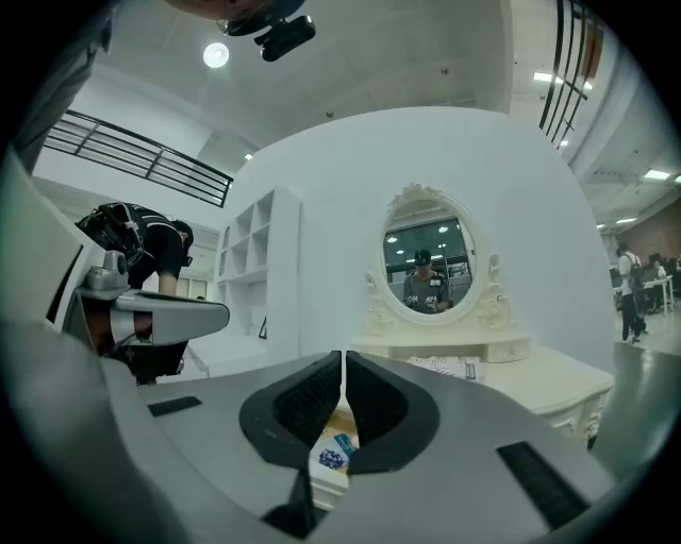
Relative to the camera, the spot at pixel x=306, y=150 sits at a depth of 1.39 meters.
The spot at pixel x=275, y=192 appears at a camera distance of 1.04 meters.
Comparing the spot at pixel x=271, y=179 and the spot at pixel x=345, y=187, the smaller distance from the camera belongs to the spot at pixel x=345, y=187.
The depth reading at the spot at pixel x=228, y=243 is 1.36 meters.
